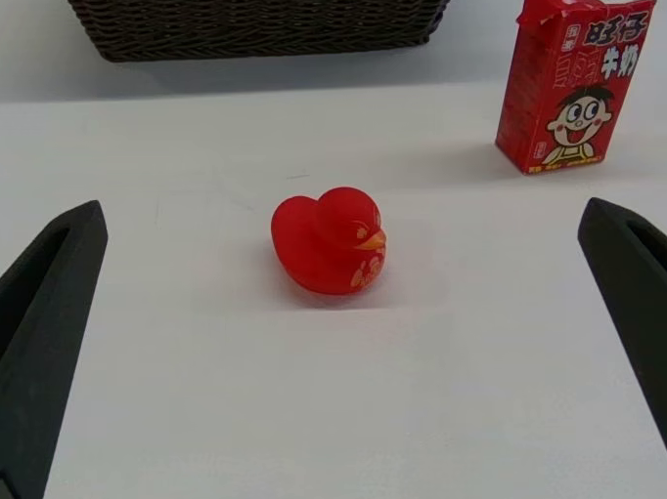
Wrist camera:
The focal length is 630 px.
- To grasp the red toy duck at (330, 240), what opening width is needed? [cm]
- 4.4 cm
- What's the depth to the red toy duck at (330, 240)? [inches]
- 9.5 in
